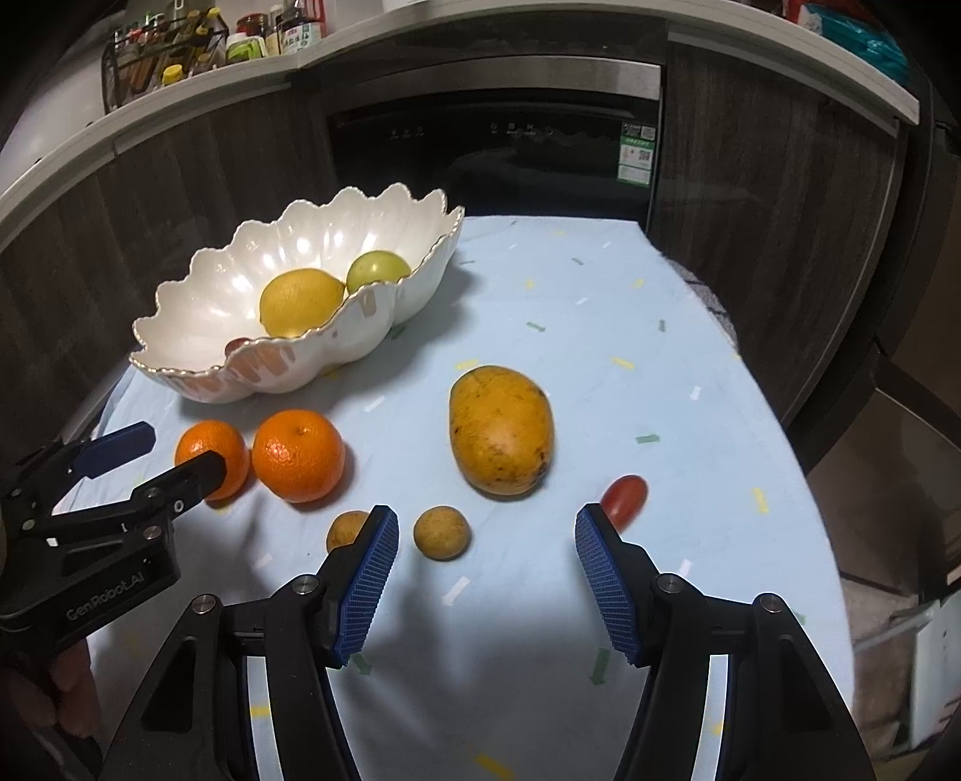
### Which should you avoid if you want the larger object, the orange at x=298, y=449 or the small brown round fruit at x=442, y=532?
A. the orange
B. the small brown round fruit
B

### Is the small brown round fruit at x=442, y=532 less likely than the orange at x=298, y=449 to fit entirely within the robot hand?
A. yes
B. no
B

